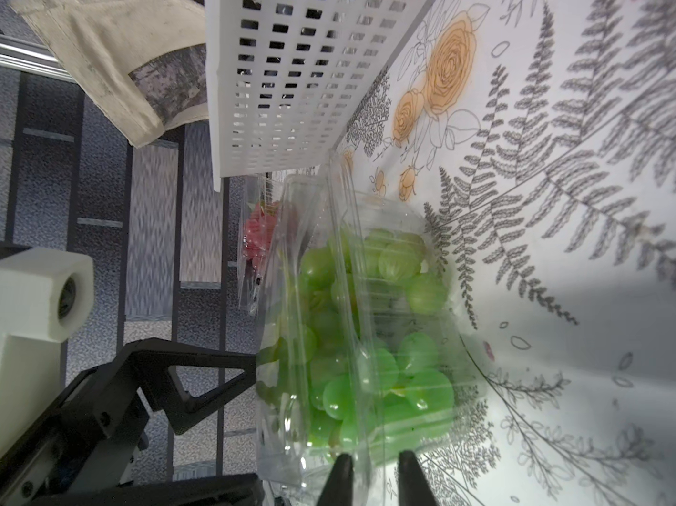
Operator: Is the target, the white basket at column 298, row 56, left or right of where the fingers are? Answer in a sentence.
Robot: To grasp the white basket at column 298, row 56, the jaws have to slide left.
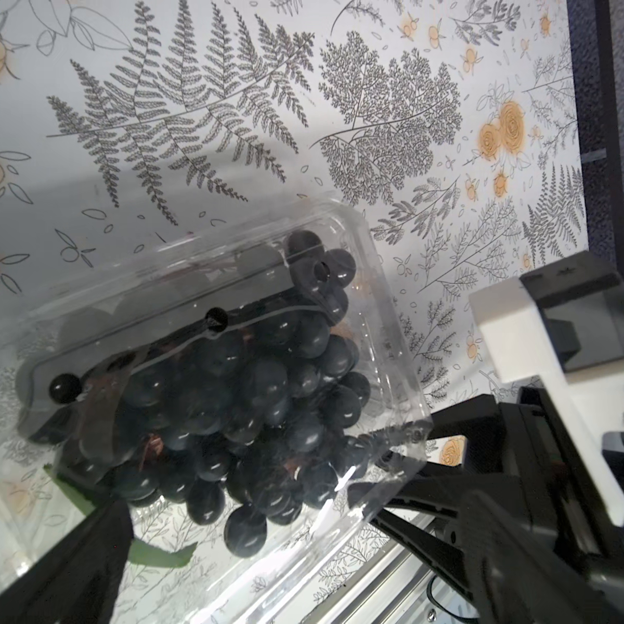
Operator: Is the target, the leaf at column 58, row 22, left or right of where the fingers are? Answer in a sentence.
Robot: To grasp the leaf at column 58, row 22, the jaws have to slide left.
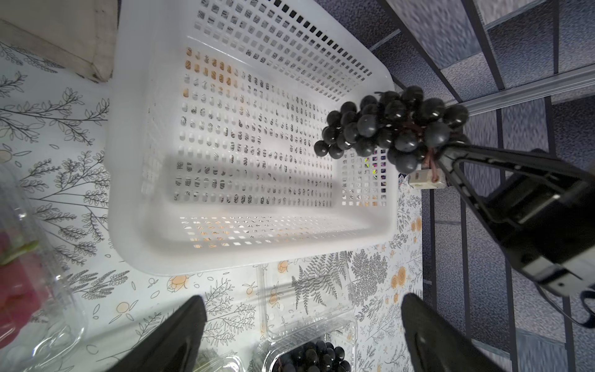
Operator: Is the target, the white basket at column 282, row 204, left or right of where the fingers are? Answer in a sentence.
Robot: To grasp the white basket at column 282, row 204, the jaws have to slide left.
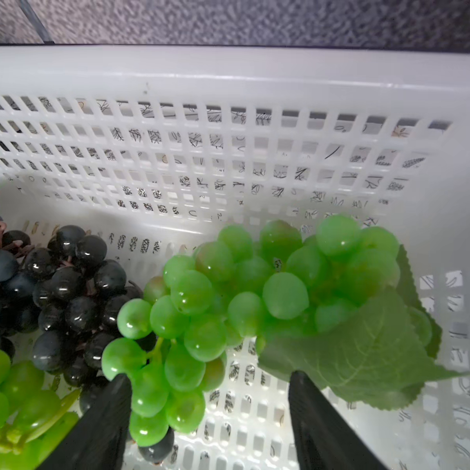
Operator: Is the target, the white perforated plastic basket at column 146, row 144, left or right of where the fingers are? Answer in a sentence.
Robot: To grasp the white perforated plastic basket at column 146, row 144, the jaws have to slide left.
